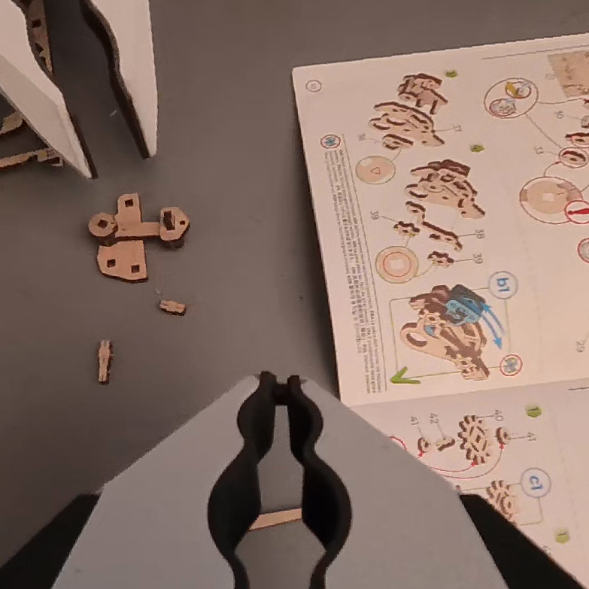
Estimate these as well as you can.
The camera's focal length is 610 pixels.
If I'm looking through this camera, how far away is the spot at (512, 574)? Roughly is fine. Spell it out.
seven centimetres
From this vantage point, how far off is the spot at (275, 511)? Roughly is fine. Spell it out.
nineteen centimetres
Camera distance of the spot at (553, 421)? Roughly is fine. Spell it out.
twenty centimetres
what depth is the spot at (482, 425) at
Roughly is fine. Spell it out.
twenty centimetres
